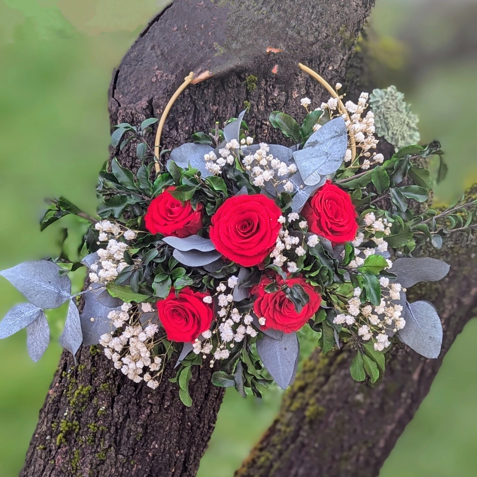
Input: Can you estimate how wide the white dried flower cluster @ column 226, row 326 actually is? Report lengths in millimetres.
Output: 45 millimetres
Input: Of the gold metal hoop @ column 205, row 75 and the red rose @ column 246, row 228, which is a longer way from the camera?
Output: the gold metal hoop
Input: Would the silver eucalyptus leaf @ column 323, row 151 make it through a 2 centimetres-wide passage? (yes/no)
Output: no
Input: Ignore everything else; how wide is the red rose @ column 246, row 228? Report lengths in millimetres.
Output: 50 millimetres
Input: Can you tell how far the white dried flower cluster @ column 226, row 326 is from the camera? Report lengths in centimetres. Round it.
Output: 46 centimetres
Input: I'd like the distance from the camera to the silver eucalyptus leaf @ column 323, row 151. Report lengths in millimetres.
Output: 457 millimetres
